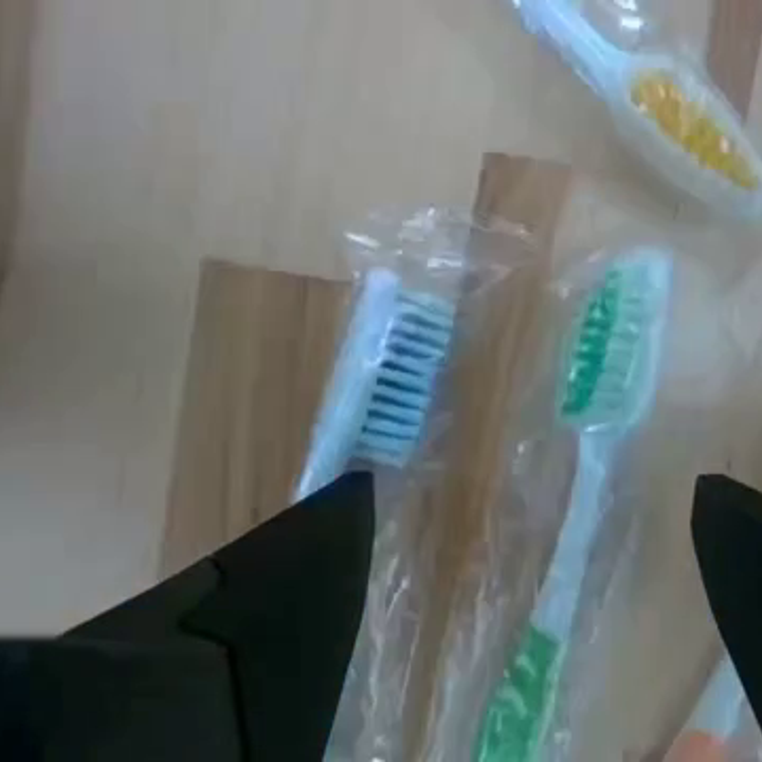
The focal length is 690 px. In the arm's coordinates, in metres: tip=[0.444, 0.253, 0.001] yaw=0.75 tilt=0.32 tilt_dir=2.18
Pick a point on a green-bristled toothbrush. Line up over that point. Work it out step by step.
Green-bristled toothbrush: pixel (608, 373)
Going straight down, the gripper lands at: (528, 491)
Error right in the image ≈ 0.013 m
Error up in the image ≈ 0.020 m
Image right, in the arm's axes = (cos(yaw), sin(yaw)) = (cos(0.75), sin(0.75)) = (0.732, 0.682)
Image up, in the arm's axes = (-sin(yaw), cos(yaw)) = (-0.682, 0.732)
Move = error right × image right + error up × image up = 0.013 × (0.732, 0.682) + 0.020 × (-0.682, 0.732) = (-0.004, 0.024) m
New position = tip + move = (0.444, 0.253) + (-0.004, 0.024) = (0.440, 0.277) m
Distance to move = √((-0.004)² + 0.024²) = 0.024 m
Already lined up (within 0.02 m)? 0.024 ≥ 0.02, so no
